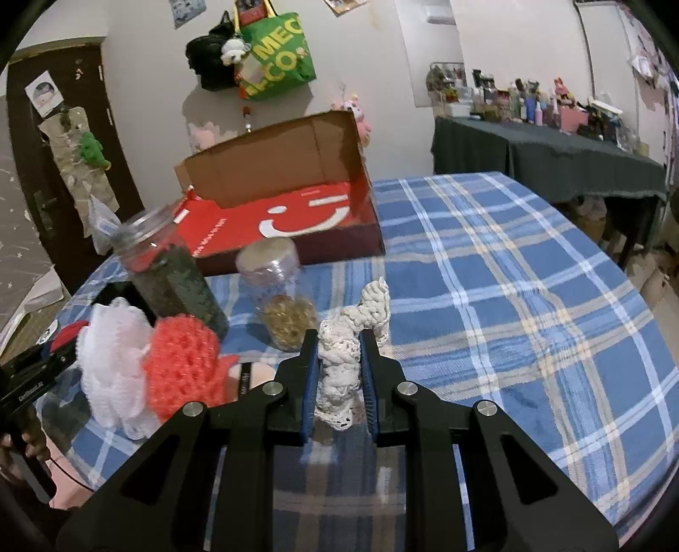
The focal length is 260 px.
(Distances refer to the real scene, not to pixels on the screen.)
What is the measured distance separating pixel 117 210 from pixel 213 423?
1.760m

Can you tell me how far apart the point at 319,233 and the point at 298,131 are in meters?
0.284

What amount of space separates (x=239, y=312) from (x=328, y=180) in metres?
0.326

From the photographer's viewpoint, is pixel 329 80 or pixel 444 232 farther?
pixel 329 80

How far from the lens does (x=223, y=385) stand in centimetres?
12.8

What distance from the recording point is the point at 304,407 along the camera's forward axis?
0.069 metres

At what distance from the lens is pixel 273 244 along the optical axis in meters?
0.171

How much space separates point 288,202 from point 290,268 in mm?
321

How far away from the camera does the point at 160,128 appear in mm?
1110

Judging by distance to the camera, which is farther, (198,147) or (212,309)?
(198,147)

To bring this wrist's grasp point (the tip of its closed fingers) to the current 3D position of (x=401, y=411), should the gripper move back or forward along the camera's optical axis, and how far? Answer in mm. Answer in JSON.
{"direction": "back", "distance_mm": 61}

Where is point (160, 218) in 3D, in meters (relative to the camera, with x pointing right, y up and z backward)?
(-0.127, 0.038, -0.155)

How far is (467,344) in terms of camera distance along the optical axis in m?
0.162

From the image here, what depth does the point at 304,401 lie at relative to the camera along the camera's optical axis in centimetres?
7.2

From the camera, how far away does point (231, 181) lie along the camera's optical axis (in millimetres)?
481

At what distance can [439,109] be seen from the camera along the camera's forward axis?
1041mm

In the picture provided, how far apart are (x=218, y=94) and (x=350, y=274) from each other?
4.446ft

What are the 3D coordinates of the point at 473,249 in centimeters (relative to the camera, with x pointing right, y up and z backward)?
(14.2, 2.3, -24.7)

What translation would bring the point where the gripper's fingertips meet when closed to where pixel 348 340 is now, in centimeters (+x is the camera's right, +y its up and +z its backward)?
(0.4, 0.7, 2.1)

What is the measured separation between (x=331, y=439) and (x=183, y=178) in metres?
0.536

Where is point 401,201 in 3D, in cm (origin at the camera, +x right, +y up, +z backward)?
(9.6, 10.3, -37.3)

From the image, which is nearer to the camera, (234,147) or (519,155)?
(234,147)

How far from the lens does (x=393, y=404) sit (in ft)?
0.231

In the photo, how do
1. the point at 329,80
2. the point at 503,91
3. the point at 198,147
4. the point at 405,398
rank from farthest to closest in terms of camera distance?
1. the point at 198,147
2. the point at 329,80
3. the point at 503,91
4. the point at 405,398

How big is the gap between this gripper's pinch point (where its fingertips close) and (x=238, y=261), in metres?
0.085

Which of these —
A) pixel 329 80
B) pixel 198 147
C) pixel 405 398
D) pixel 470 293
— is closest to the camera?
pixel 405 398

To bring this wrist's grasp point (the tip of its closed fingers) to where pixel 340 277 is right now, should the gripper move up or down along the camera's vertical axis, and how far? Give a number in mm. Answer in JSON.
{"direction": "up", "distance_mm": 30}
